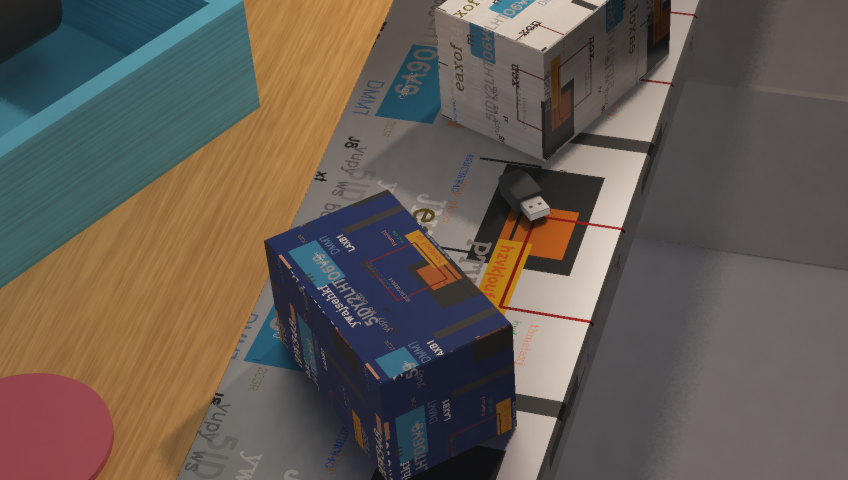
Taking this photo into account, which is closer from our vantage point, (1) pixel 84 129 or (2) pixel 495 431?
(2) pixel 495 431

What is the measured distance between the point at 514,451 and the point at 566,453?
108.5cm

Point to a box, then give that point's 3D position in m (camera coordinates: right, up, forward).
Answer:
[393,335], at (-0.014, -0.043, 0.774)

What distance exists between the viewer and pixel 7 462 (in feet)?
2.681

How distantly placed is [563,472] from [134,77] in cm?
103.4

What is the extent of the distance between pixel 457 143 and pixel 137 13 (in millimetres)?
211

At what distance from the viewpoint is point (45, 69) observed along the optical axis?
41.81 inches

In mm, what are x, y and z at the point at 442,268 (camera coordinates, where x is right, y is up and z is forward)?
(9, -13, 806)

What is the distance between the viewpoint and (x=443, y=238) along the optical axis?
0.925 metres

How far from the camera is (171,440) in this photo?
826mm

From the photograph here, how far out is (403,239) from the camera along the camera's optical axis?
2.701 feet

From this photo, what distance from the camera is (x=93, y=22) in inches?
42.24

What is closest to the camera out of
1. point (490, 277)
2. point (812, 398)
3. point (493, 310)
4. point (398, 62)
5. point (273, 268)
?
point (493, 310)

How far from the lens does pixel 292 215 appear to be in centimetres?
94.6

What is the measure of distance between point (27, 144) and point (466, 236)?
0.234 meters

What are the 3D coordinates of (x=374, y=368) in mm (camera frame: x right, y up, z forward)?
(-22, -56, 760)

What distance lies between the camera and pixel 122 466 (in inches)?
32.12

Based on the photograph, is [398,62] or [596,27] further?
[398,62]
